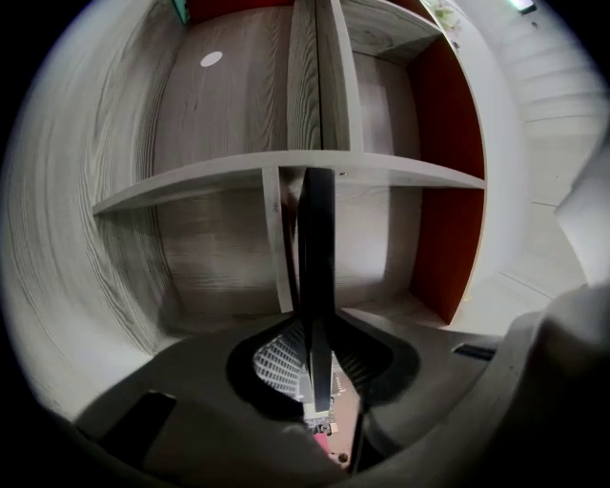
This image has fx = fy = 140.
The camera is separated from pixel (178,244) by 0.219 m.
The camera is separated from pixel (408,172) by 0.102 m.
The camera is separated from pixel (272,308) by 0.261 m.
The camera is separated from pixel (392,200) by 0.232 m.
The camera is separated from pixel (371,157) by 0.094 m.
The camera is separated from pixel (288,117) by 0.174 m.
